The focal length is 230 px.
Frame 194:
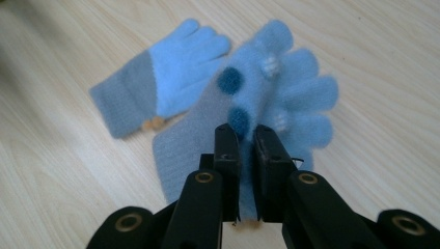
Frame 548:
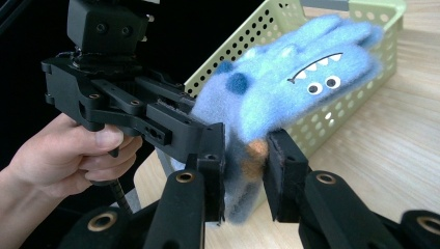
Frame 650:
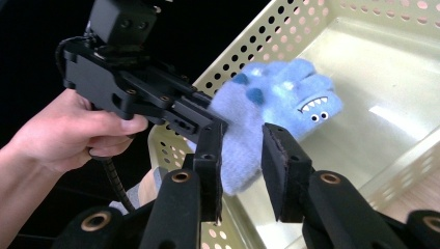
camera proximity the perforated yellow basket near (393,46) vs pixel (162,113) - Pixel (162,113).
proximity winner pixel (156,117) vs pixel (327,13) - Pixel (156,117).
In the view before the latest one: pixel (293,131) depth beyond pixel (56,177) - 47 mm.
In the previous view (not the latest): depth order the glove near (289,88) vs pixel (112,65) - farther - Pixel (112,65).
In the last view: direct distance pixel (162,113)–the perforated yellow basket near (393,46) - 237 mm.
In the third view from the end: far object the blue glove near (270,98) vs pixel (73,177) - Pixel (73,177).
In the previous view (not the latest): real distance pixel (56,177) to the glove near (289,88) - 187 mm.
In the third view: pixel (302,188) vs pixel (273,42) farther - Pixel (273,42).
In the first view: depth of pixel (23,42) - 239 mm.
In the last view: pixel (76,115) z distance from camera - 173 mm.
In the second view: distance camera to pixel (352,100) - 248 mm.
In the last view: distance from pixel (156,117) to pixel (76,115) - 68 mm.
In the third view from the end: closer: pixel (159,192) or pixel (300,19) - Pixel (159,192).
